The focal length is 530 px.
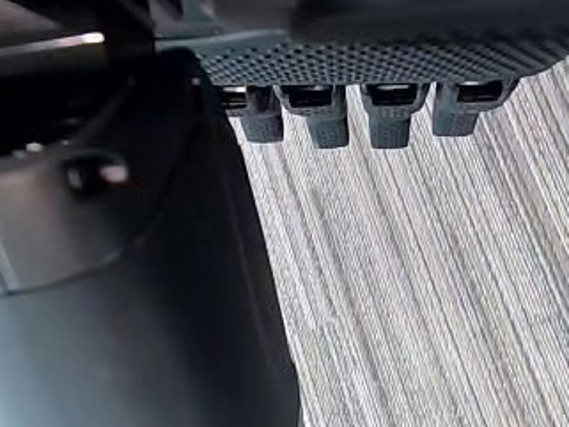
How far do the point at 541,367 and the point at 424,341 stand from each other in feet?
0.388

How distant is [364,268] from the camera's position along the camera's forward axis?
0.592 meters

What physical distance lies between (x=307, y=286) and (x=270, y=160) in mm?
160

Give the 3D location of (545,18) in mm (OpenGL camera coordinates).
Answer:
(27, 20, -52)

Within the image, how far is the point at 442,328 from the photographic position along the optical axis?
55.1 cm

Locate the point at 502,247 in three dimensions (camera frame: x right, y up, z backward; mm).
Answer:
(228, -35, -534)

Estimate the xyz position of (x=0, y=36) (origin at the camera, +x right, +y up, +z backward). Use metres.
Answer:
(-0.024, 0.015, -0.048)

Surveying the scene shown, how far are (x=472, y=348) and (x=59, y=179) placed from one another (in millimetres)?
555

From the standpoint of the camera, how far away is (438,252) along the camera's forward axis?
56.0 cm

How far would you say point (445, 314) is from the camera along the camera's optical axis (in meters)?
0.551

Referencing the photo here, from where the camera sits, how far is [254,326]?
0.202 ft

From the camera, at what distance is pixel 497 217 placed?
539 millimetres

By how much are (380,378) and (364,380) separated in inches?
0.72

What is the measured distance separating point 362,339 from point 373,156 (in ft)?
0.676

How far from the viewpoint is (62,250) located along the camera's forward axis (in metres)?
0.047

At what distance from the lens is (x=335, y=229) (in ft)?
2.001

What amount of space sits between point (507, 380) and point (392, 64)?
0.539m

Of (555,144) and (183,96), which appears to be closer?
(183,96)

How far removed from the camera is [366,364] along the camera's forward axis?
580 mm

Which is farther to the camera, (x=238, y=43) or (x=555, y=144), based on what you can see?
(x=555, y=144)

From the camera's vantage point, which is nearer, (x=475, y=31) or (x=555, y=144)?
(x=475, y=31)
